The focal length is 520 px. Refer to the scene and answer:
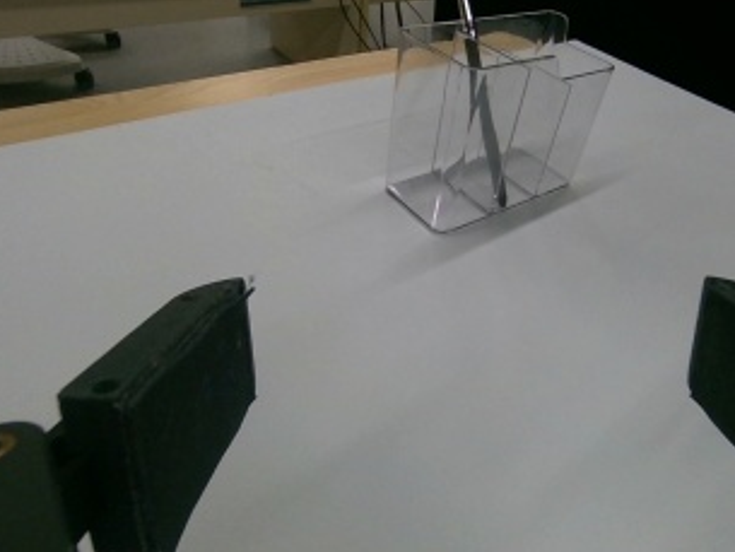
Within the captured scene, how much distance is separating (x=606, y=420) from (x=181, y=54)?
2.053m

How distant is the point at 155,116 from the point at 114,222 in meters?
0.122

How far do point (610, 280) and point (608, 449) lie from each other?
112 mm

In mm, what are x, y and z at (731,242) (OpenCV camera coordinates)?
(241, -22, 323)

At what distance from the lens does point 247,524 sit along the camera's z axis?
18.3 centimetres

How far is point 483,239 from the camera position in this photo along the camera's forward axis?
30.7 centimetres

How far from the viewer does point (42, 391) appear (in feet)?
0.713

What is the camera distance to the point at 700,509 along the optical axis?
190 mm

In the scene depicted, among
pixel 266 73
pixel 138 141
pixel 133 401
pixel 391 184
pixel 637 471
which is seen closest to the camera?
pixel 133 401

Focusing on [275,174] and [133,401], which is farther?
[275,174]

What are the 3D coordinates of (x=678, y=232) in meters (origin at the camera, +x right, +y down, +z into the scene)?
(0.206, -0.029, 0.327)

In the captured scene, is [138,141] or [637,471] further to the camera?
[138,141]

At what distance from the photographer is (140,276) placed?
268 millimetres

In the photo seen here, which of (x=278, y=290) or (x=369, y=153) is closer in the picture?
(x=278, y=290)

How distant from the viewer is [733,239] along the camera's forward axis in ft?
1.067

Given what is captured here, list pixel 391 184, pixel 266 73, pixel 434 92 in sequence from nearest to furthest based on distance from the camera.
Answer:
pixel 434 92 < pixel 391 184 < pixel 266 73

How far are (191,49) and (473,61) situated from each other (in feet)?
6.349

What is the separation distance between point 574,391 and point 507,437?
0.043 metres

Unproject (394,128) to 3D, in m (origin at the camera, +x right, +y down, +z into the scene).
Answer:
(0.016, -0.086, 0.305)

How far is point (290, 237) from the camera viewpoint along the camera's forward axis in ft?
0.975

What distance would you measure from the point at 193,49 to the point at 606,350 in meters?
2.055

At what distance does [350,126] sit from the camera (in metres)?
0.400

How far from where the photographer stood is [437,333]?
0.251 meters
